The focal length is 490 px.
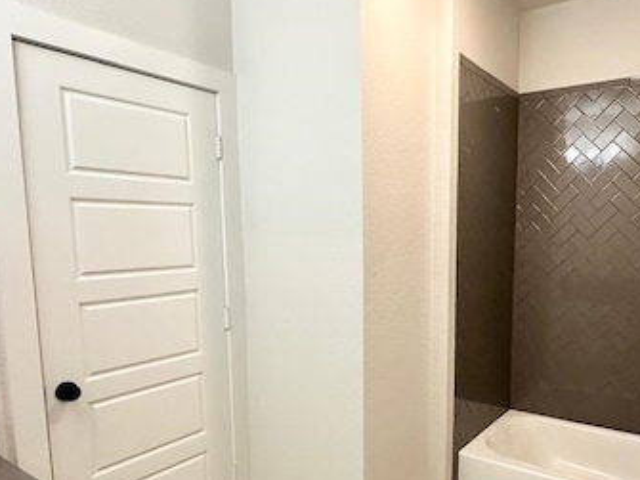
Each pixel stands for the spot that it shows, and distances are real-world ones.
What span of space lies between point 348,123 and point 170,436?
1.39 metres

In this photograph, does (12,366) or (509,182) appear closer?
(12,366)

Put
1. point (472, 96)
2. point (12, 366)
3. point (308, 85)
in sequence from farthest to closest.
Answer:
point (472, 96), point (308, 85), point (12, 366)

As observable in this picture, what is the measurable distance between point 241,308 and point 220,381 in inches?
12.7

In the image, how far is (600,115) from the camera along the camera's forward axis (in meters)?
2.44

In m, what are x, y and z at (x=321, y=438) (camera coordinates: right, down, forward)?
(0.02, 0.82, 1.97)

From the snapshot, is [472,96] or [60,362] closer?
[60,362]

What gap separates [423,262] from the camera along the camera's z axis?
217cm

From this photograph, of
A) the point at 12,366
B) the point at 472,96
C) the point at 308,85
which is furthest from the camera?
the point at 472,96

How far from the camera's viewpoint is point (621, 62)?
94.1 inches

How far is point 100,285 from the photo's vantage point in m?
1.83

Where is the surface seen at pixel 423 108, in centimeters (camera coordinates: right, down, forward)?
(46, -56, 215)

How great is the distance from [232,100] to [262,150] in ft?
0.84

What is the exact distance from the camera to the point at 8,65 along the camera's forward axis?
5.39ft

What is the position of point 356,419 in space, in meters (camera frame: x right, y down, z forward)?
(0.15, 0.71, 1.86)

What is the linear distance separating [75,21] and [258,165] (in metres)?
0.72

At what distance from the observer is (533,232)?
267 cm

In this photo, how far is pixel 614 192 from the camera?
2374mm

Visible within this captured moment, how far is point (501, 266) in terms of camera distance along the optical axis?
2.62m

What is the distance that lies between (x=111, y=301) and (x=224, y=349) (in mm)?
517

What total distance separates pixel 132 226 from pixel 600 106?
2279 millimetres

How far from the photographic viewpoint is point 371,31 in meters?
1.86

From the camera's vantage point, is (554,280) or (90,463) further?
(554,280)
